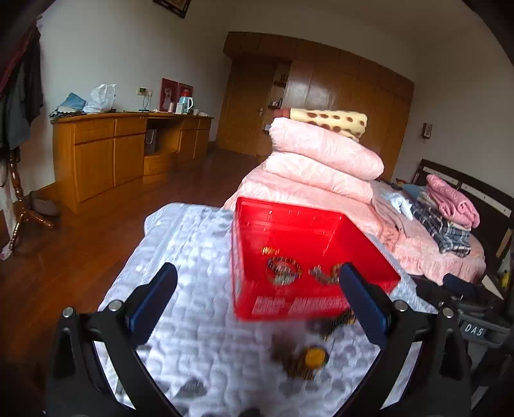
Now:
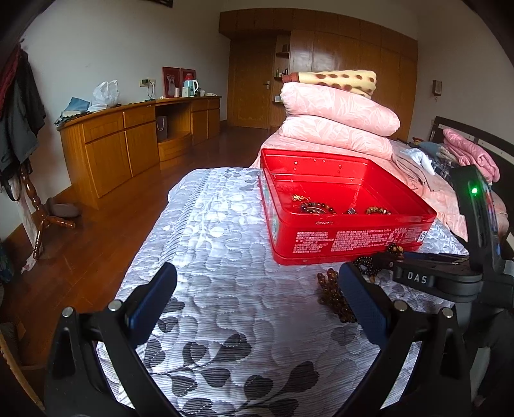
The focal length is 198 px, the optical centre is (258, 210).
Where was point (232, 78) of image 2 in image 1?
[227, 100]
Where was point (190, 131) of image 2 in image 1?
[177, 148]
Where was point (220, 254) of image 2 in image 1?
[186, 303]
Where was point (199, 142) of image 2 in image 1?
[185, 161]
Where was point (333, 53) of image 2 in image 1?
[329, 88]
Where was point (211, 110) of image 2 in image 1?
[201, 131]
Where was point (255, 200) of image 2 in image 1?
[225, 248]
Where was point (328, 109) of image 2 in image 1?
[314, 150]
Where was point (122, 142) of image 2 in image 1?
[110, 149]
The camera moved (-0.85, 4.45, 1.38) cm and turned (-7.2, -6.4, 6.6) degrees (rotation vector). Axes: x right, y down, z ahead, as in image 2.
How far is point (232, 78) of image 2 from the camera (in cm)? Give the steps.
In image 1: (227, 100)
Lens distortion: too large to triangulate
Depth by eye ≈ 342.9 cm
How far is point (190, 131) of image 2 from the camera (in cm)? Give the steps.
In image 1: (177, 148)
Lens distortion: too large to triangulate
Depth by eye ≈ 209.4 cm
